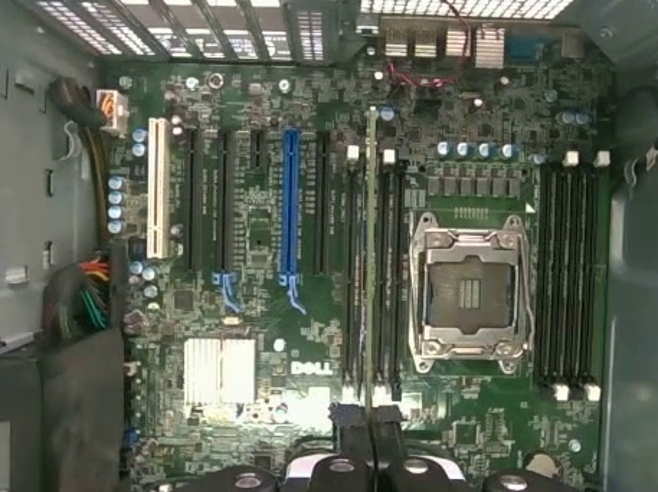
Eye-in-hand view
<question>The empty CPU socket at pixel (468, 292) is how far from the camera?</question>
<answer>361 millimeters.</answer>
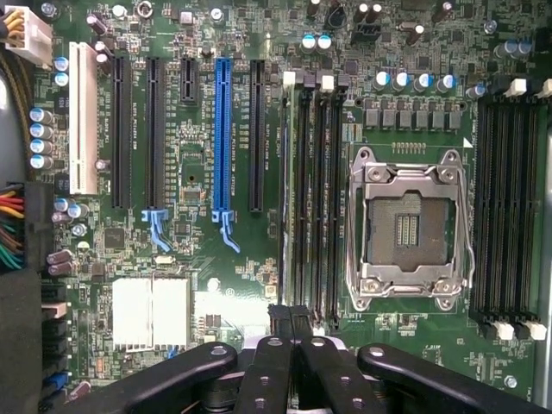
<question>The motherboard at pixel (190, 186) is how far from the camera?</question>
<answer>211 millimeters.</answer>
